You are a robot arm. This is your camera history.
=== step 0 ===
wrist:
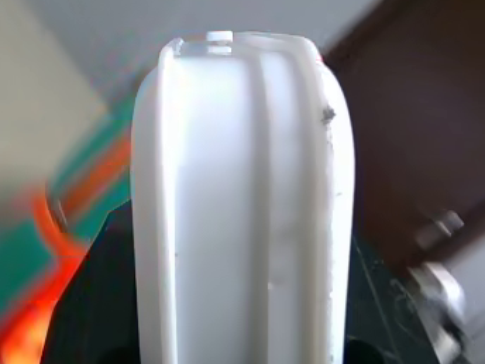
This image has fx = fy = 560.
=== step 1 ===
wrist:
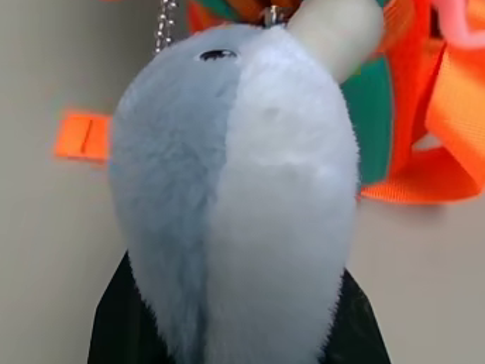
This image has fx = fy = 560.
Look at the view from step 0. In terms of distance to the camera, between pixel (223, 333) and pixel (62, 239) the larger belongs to pixel (62, 239).
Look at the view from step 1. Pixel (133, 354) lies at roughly 0.08 meters from the camera.
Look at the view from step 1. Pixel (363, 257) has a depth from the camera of 0.23 meters.
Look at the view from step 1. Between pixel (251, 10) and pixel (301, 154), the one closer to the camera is pixel (301, 154).
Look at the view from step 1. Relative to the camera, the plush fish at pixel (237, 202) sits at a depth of 0.07 meters.
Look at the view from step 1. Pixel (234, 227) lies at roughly 0.07 meters from the camera.
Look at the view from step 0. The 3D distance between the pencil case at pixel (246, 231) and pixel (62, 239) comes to 0.29 meters.
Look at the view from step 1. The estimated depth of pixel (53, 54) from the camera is 0.28 meters.
